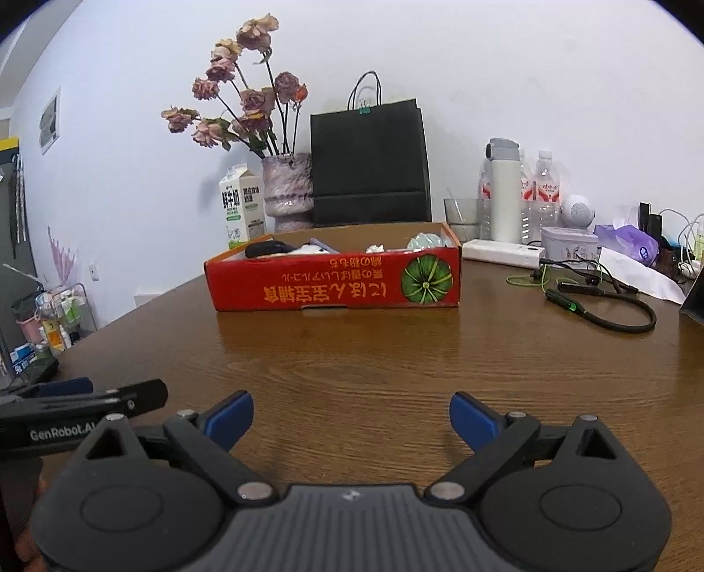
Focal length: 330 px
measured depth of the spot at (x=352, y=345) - 31.2cm
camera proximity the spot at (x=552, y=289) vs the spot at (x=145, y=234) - The spot at (x=552, y=289)
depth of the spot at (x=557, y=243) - 48.4cm
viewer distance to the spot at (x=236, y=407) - 11.2cm
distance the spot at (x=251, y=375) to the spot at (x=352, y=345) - 9.9cm
